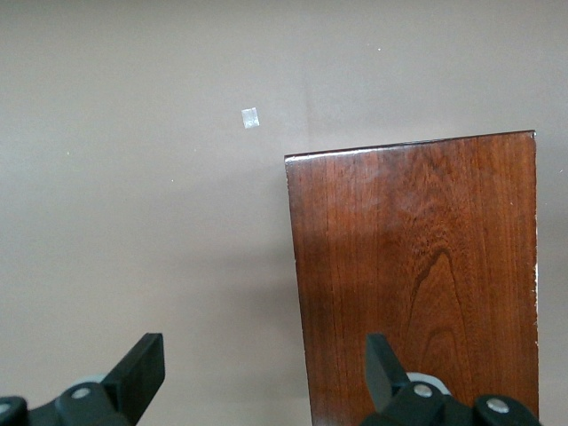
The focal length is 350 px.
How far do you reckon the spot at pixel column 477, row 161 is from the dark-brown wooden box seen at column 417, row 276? 13.3 cm
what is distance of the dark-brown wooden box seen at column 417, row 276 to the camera 36.5 cm
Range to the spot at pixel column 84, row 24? 54.0 cm
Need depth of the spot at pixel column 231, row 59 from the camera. 54.0 cm
